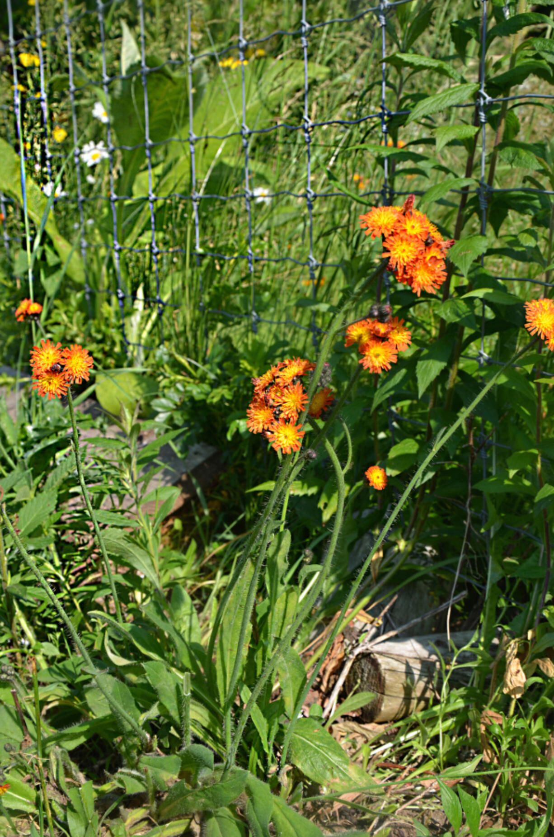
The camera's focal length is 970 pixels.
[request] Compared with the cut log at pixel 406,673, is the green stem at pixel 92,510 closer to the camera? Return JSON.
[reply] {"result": true}
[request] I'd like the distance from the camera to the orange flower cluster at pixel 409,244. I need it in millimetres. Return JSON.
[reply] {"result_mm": 750}
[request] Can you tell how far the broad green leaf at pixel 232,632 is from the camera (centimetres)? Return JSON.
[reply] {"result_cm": 91.4}
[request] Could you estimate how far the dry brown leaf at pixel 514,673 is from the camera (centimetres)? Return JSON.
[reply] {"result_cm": 91.8}
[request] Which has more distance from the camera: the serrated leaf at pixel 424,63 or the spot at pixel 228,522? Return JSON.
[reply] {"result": "spot at pixel 228,522"}
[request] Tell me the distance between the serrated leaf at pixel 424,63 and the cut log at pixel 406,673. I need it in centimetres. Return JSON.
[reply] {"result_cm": 61.9}
